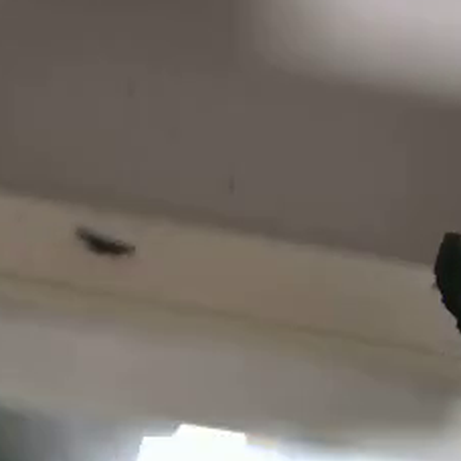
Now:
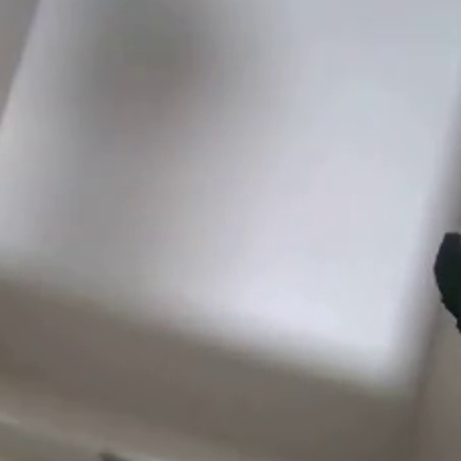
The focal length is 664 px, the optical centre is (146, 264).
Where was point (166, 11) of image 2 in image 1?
[30, 3]
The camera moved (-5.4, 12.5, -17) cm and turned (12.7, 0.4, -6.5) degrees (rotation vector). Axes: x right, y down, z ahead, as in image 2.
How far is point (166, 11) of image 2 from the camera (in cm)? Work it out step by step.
In image 1: (30, 3)
Lens distortion: small
Corrected for the turn = (30, 3) rotated by (-12.7, -0.4, 6.5) degrees = (53, 150)
Shift in y = 150 − 11 = 139 px
Pixels from centre = 150 − 264 = -114 px
Depth = (focal length × move down − pixels from centre × move ahead) / shift = (664 × 12.5 − (-114) × (-17)) / 139 = (8300 − 1938) / 139 = 6362 / 139 = 45.8 cm
